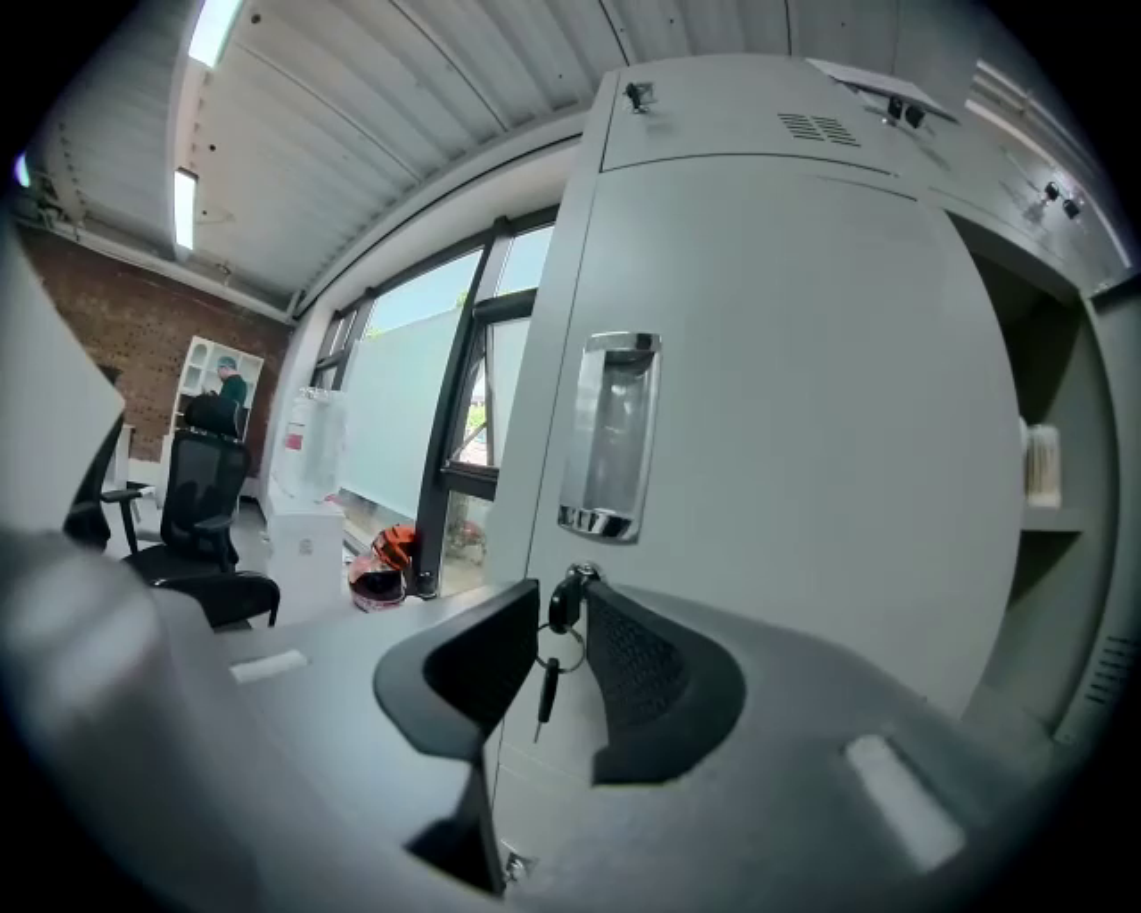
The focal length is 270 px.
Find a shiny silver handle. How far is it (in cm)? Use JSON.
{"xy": [610, 439], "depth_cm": 12.9}
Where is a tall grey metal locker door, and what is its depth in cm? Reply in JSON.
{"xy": [804, 393], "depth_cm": 9.4}
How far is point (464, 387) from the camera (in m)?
1.190
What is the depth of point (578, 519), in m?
0.129
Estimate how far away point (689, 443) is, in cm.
11.3
